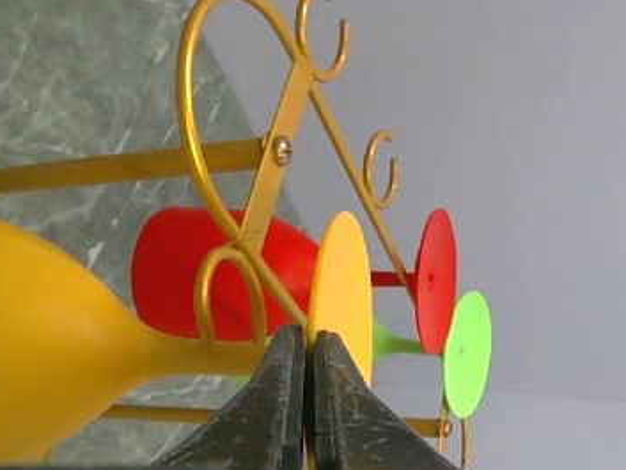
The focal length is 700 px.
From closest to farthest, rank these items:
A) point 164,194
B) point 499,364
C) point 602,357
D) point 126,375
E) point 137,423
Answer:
point 126,375 → point 137,423 → point 164,194 → point 602,357 → point 499,364

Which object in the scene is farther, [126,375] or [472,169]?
[472,169]

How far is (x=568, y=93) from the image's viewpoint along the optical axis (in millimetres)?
671

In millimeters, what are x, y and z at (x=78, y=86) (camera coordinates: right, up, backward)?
(-198, 126, -592)

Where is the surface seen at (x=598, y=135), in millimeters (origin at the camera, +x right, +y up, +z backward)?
(287, 100, -695)

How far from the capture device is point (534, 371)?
1031mm

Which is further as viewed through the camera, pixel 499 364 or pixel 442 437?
pixel 499 364

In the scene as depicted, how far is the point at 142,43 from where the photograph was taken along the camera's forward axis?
66.7 cm

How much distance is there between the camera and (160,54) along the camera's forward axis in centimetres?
69.1

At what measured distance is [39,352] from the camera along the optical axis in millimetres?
179

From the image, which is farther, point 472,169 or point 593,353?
point 593,353

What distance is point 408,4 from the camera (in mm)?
658

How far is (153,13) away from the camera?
26.84 inches

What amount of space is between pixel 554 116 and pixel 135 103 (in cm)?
41.0

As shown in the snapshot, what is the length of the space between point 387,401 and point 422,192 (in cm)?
46.7

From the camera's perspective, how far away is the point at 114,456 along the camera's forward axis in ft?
2.020

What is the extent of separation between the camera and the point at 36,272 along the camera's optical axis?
18.8 centimetres

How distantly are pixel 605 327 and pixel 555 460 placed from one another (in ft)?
0.732

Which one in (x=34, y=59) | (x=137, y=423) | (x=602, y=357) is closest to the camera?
(x=34, y=59)

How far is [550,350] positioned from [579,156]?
14.27 inches

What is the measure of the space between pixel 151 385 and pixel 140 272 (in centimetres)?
29.7

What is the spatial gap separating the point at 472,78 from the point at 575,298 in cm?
35.2

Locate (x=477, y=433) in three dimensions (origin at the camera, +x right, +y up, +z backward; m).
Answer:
(0.255, -0.308, -1.060)
